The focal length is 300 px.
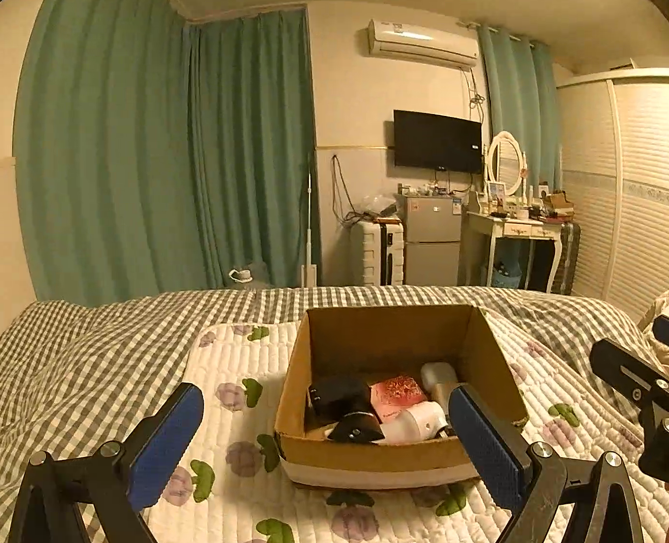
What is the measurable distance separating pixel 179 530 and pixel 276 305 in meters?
0.424

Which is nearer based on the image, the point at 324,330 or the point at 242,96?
the point at 324,330

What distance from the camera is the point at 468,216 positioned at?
2042 mm

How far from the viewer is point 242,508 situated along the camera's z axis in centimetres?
20.3

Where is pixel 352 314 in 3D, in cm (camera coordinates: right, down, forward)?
(2.1, 5.1, 35.1)

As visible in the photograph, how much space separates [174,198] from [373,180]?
4.427 ft

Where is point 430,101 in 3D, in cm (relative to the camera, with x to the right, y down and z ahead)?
(72.4, -129.6, 190.1)

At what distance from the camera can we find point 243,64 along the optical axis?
1.769 m

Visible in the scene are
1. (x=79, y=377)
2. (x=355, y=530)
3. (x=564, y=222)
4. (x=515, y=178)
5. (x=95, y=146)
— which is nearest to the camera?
(x=355, y=530)

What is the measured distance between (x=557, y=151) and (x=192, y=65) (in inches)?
121.53

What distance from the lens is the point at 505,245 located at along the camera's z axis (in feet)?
6.850

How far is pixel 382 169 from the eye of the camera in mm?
2033

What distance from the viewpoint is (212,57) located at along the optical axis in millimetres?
1712

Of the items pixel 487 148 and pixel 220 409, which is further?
pixel 487 148

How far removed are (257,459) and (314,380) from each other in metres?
0.138

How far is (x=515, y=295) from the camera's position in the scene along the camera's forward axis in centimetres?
57.0

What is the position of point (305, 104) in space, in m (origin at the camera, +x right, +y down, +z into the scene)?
(-0.195, -1.225, 1.915)

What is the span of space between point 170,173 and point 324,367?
5.660 ft

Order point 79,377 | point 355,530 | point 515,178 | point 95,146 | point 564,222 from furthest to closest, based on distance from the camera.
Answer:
point 515,178 > point 564,222 > point 95,146 > point 79,377 > point 355,530

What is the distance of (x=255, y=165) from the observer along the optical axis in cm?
201.7

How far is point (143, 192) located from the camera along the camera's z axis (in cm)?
126.4

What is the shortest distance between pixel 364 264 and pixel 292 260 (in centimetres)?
64.2

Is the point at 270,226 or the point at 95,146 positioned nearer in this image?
the point at 95,146
